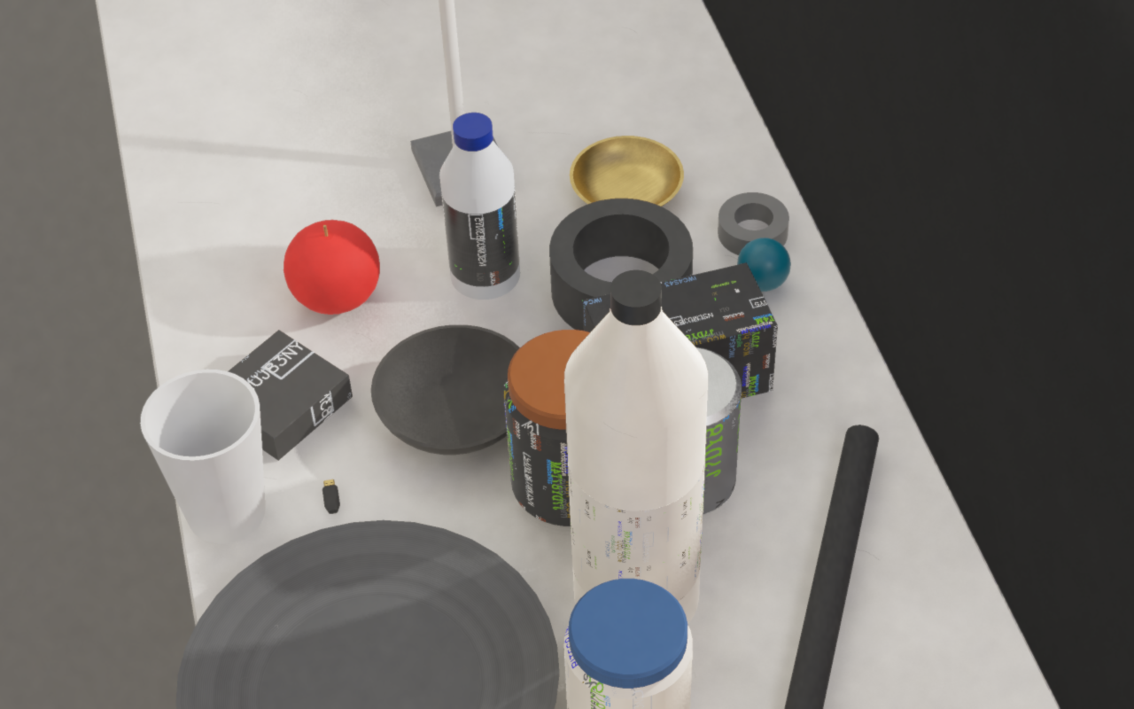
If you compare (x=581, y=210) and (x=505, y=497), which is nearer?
(x=505, y=497)

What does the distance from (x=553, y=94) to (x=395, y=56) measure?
15.5 cm

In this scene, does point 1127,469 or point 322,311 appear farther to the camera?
point 1127,469

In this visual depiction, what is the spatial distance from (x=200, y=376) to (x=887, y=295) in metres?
1.130

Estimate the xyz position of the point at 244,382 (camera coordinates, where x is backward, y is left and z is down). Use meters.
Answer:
(-1.336, 0.226, 0.020)

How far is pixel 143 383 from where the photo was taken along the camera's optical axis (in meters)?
2.412

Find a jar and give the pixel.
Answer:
[628, 649]

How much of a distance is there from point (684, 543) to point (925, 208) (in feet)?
3.081

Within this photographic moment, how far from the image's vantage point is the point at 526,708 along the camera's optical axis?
1266mm

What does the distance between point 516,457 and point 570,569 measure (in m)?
0.089

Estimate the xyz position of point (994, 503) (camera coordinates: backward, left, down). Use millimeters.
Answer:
(-2068, -463, 162)

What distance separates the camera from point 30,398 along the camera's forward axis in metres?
2.400

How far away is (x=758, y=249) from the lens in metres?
1.507

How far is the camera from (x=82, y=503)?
2287 millimetres

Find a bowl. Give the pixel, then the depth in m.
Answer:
(626, 170), 1.627 m

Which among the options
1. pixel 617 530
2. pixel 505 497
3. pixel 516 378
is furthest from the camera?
pixel 505 497

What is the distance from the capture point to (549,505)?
4.469ft

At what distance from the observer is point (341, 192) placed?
1.625m

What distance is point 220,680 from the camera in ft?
4.235
